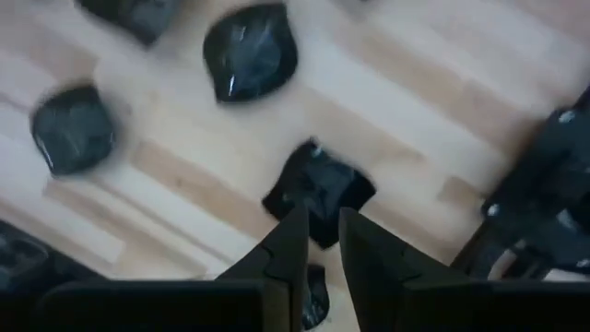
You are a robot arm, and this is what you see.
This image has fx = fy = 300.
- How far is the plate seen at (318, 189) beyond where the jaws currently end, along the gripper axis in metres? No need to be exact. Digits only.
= 0.18
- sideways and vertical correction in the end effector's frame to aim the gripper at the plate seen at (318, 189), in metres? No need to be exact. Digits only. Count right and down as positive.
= [0.01, 0.07]
